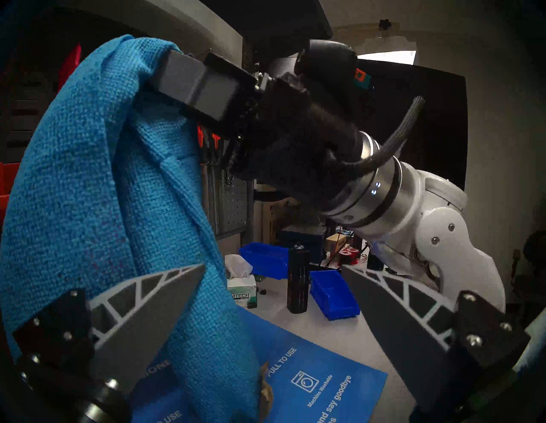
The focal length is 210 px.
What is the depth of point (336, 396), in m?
0.128
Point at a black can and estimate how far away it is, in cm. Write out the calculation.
Location: (297, 280)
Edges: (298, 313), (299, 242)
Apparent size = sqrt((299 - 298)^2 + (313 - 242)^2) = 71 px
Real size ≈ 22.0 cm
Depth = focal length * real size / apparent size = 210 * 22.0 / 71 = 65.1 cm
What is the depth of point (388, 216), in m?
0.163
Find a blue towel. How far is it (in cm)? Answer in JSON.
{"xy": [206, 324], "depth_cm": 10.7}
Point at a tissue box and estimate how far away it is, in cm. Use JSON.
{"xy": [241, 289], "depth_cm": 63.2}
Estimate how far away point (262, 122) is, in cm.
11.7
